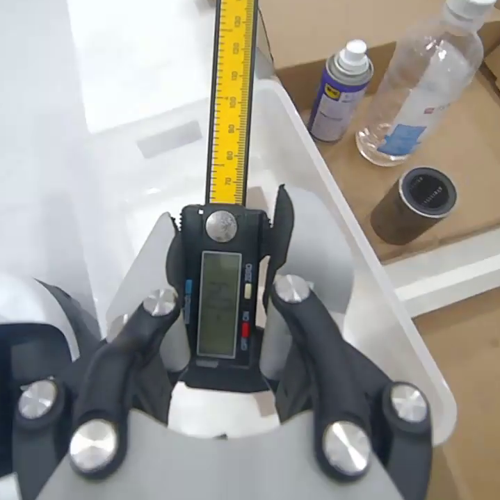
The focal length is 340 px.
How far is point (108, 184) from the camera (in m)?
0.310
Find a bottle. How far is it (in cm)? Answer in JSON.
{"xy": [437, 59], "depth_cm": 24.7}
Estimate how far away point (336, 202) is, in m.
0.253
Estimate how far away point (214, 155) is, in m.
0.125
